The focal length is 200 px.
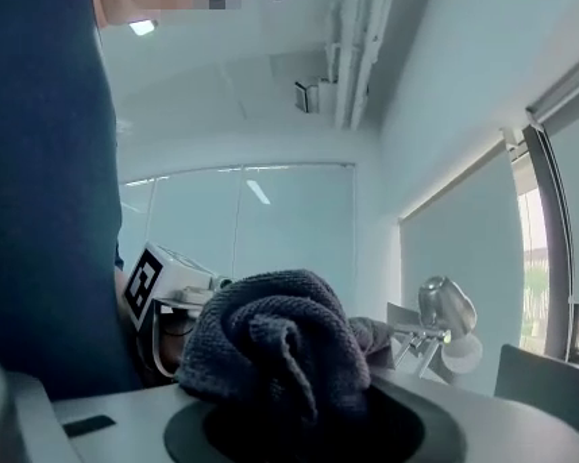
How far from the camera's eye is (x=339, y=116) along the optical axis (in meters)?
1.92

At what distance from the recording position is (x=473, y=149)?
0.66 m

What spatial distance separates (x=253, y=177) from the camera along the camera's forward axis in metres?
2.09

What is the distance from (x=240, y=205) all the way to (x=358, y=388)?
2.07m

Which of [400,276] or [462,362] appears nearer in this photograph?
[462,362]

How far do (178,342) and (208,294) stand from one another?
0.05 metres

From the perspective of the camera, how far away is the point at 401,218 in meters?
1.64

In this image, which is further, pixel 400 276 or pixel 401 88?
pixel 400 276

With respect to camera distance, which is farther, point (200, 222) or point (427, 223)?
point (200, 222)

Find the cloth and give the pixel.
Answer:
[277,332]

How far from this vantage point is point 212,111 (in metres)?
2.36

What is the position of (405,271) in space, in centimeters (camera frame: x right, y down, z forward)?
(97.4, 32.1, 151.6)

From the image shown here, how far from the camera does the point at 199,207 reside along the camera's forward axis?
2.12 metres

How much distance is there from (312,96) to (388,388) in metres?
2.44

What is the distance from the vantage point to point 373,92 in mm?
1903

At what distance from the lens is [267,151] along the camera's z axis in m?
2.13

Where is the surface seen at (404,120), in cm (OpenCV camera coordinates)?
(80.5, -85.3, 130.8)

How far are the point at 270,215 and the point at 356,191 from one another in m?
0.86
